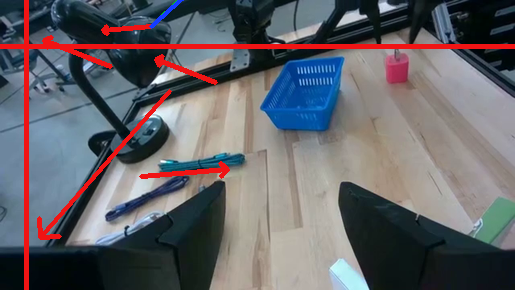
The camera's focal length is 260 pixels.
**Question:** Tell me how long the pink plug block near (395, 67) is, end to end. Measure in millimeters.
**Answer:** around 57 mm

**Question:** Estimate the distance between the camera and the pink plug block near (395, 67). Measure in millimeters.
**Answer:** Roughly 437 mm.

